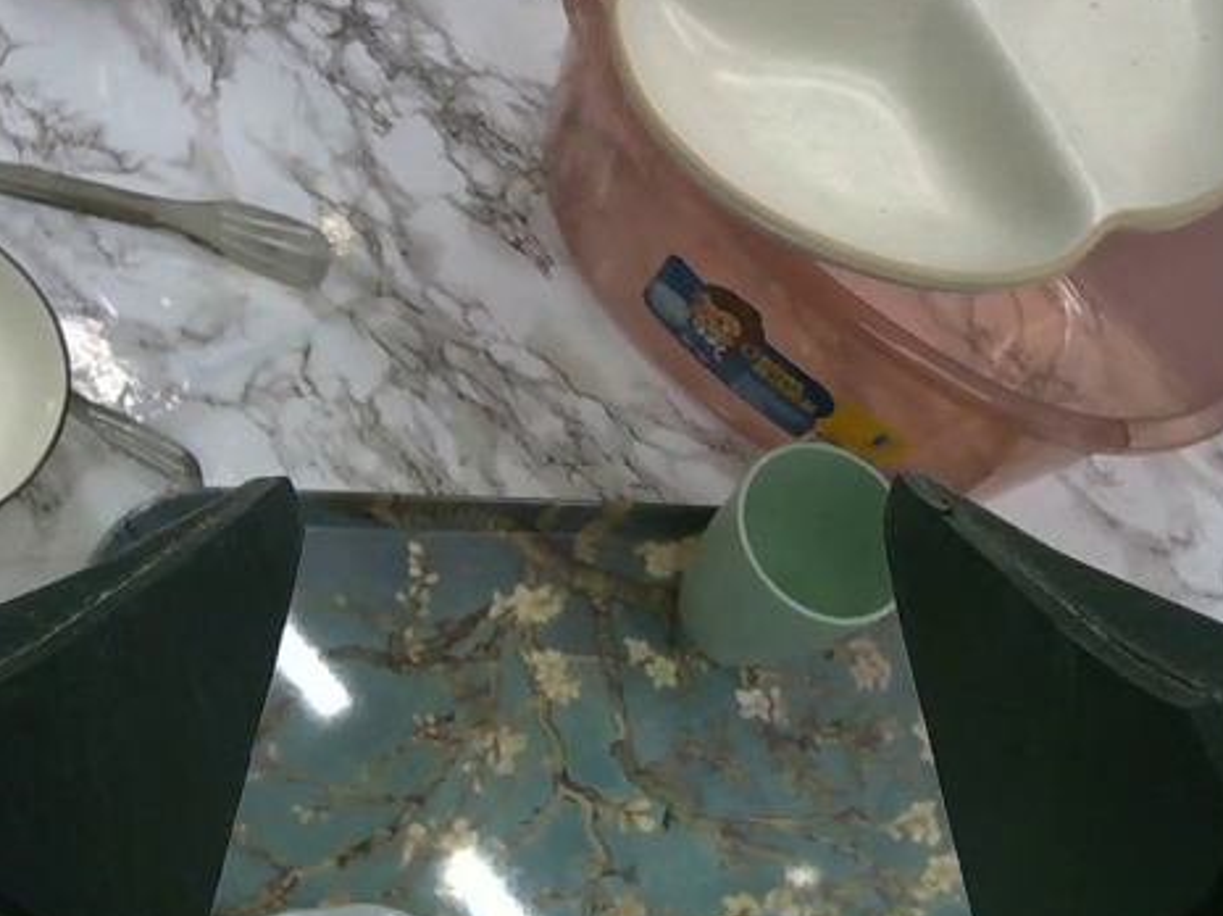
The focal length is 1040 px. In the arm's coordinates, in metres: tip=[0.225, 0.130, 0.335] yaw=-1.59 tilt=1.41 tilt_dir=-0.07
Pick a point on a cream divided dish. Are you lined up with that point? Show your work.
Cream divided dish: at (1011, 17)
Going straight down, the gripper lands at: (368, 798)
Gap right in the picture ≈ 0.140 m
Gap up in the picture ≈ 0.188 m
Picture right, in the arm's axes = (cos(yaw), sin(yaw)) = (cos(-1.59), sin(-1.59)) = (-0.019, -1.000)
Picture up, in the arm's axes = (-sin(yaw), cos(yaw)) = (1.000, -0.019)
Move = gap right × picture right + gap up × picture up = 0.140 × (-0.019, -1.000) + 0.188 × (1.000, -0.019) = (0.185, -0.144) m
Goal = tip + move = (0.225, 0.130) + (0.185, -0.144) = (0.410, -0.014) m
Length of the move = √(0.185² + (-0.144)²) = 0.234 m
Lined up (within 0.02 m)? 0.234 ≥ 0.02, so no
